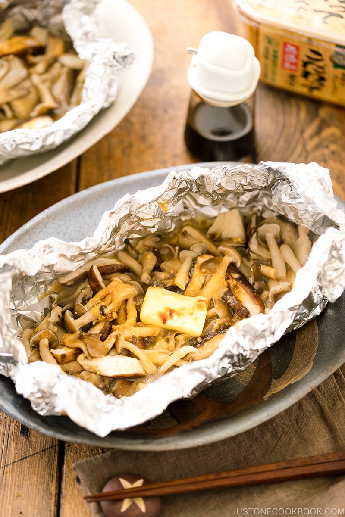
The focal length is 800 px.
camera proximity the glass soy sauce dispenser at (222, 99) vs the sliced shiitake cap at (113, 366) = The sliced shiitake cap
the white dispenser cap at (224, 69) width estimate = 50 millimetres
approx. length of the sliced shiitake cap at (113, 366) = 39 millimetres
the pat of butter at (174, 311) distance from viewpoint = 474 millimetres
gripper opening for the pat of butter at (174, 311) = 22 millimetres
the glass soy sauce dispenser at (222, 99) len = 88 millimetres
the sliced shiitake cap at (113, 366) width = 12 millimetres
